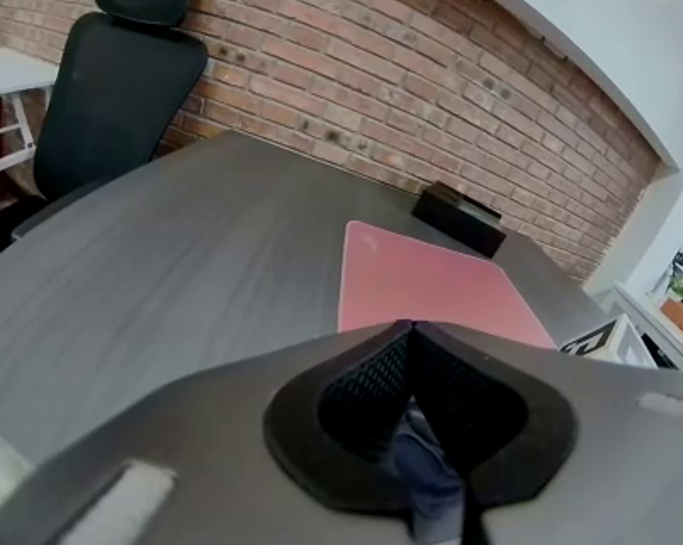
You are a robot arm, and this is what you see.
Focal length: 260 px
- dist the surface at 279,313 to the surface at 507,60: 88.3 cm
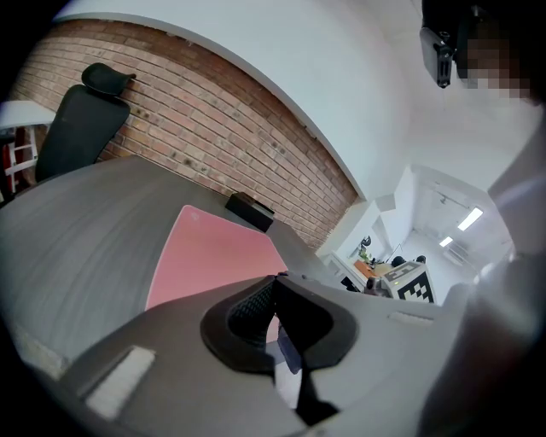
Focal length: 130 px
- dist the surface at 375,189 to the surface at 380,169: 21.7 cm
